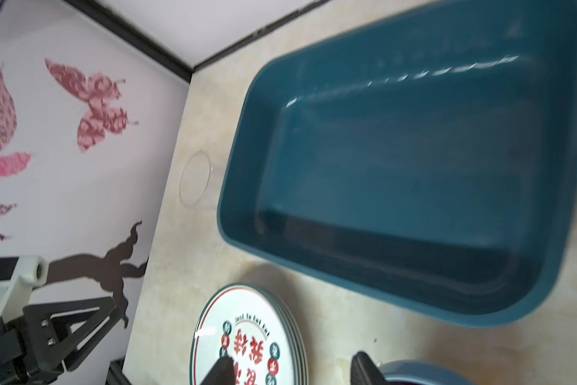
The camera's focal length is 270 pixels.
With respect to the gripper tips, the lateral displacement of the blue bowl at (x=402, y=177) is 12.3 cm to the right.
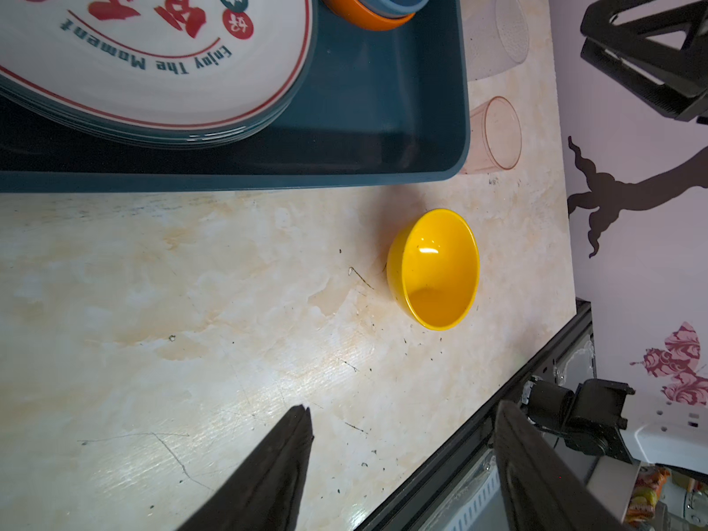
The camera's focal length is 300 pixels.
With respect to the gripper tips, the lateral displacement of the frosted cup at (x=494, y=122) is 10.4 cm to the right.
